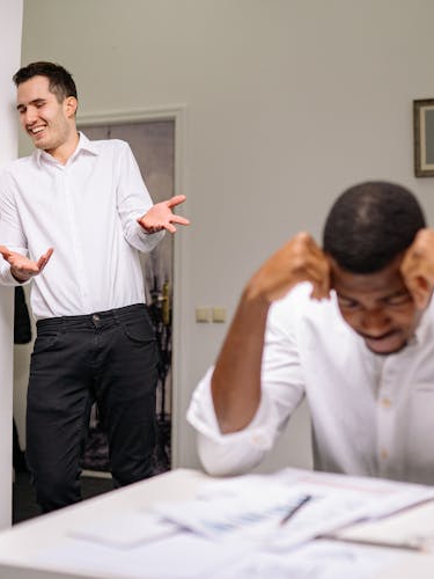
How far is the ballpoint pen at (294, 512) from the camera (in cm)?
135.1
